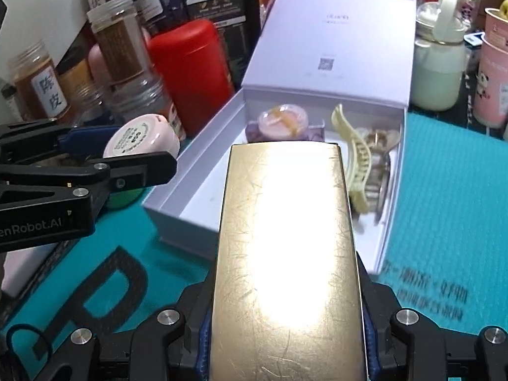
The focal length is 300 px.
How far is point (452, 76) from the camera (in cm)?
38.0
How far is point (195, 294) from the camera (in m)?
0.089
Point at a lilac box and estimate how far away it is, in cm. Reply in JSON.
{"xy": [336, 39], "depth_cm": 38.2}
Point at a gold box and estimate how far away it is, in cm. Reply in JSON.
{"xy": [287, 352], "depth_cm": 7.5}
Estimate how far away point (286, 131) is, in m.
0.315
